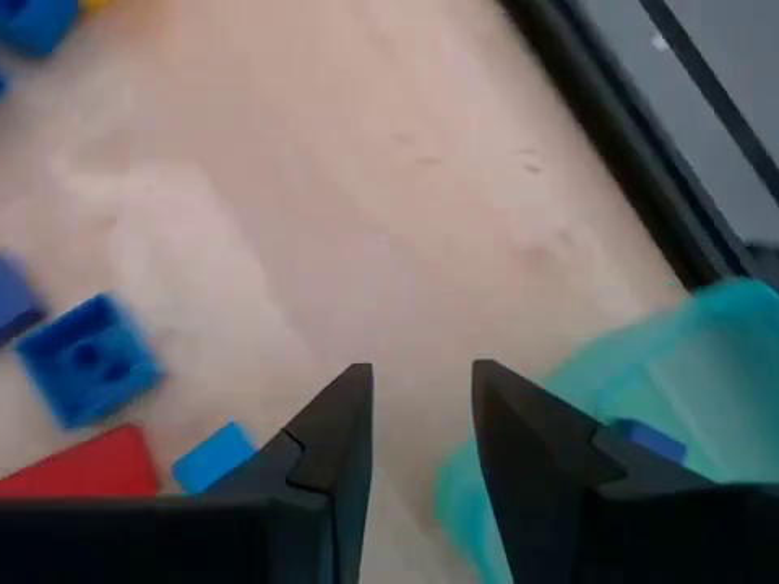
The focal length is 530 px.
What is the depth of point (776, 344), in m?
0.170
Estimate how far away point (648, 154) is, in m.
0.224
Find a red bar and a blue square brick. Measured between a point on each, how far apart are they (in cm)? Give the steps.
Red bar: at (106, 468), depth ≈ 16.8 cm
Blue square brick: at (88, 359), depth ≈ 16.6 cm
Offset in the image plane ≈ 3.6 cm
Depth offset = 16.8 - 16.6 = 0.2 cm
Straight-line distance = √(offset in the image plane² + depth offset²) = √(3.6² + 0.2²) = 3.6 cm
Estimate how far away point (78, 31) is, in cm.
20.4
